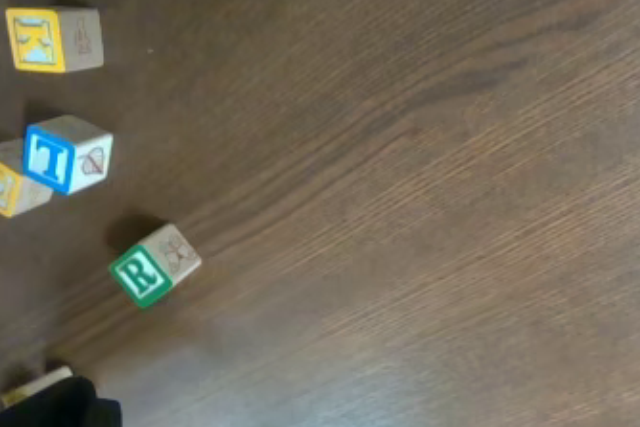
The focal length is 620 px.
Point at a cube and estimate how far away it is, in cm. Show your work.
Pixel: (66, 154)
Edges: (49, 186), (81, 121)
Apparent span = √((81 − 49)² + (186 − 121)²) = 72 px
Physical span ≈ 3.9 cm
Distance = focal length × physical span / apparent span = 620 × 3.9 / 72 = 33.6 cm
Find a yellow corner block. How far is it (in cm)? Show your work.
Pixel: (33, 22)
Edges: (31, 7), (40, 72)
Apparent span = √((40 − 31)² + (72 − 7)²) = 66 px
Physical span ≈ 3.2 cm
Distance = focal length × physical span / apparent span = 620 × 3.2 / 66 = 30.1 cm
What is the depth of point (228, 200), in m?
0.347
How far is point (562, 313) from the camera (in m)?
0.324
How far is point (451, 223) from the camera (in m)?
0.322
